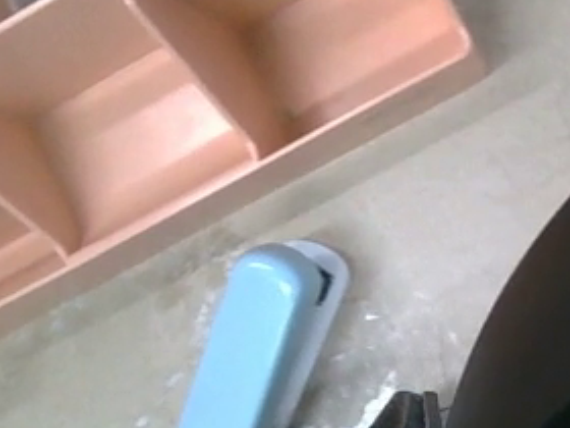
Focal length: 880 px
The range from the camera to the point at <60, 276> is 13.5 inches.
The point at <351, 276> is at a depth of 13.5 inches.
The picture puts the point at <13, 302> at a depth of 13.8 inches.
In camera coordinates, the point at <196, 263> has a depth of 14.4 inches.
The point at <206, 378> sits 12.3 inches from the camera.
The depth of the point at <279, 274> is 11.8 inches.
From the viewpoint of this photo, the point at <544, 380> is 2.7 inches away.
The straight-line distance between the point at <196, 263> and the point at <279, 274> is 2.9 inches.
